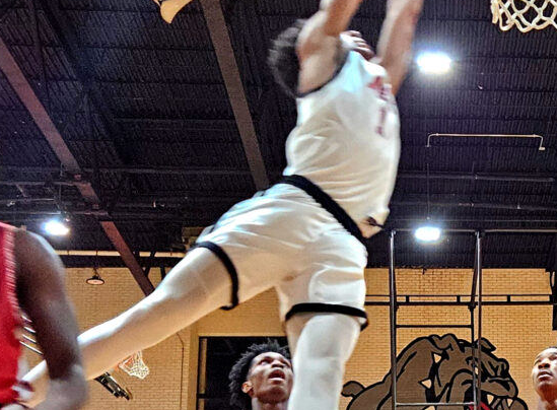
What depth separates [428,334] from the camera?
1727cm

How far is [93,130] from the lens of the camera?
44.6ft

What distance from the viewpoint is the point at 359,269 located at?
321 centimetres

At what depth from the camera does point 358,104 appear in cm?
329

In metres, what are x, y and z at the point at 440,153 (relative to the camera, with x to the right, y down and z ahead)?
(2.16, -0.68, 14.78)

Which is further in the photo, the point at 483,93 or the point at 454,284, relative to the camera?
the point at 454,284

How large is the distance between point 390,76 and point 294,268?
896 mm

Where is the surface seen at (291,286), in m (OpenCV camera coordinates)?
(0.04, 0.23, 3.16)

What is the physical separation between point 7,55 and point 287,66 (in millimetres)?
7736

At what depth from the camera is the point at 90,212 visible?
14101 mm

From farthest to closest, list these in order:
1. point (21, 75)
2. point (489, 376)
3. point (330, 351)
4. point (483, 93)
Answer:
point (489, 376) → point (483, 93) → point (21, 75) → point (330, 351)

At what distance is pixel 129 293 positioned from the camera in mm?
17668

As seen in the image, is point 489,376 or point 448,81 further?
point 489,376

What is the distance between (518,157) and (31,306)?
12881 mm

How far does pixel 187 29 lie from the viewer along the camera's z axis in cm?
1200

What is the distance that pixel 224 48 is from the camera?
10.6m

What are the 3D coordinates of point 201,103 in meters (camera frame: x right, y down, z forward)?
(-0.95, -1.26, 13.68)

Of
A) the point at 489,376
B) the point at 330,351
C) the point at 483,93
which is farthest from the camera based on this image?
the point at 489,376

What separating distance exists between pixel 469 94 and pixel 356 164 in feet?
33.8

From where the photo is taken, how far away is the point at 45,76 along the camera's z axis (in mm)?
11364

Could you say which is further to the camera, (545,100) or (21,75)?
(545,100)

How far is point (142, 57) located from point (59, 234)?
140 inches

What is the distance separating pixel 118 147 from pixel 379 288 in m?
5.29
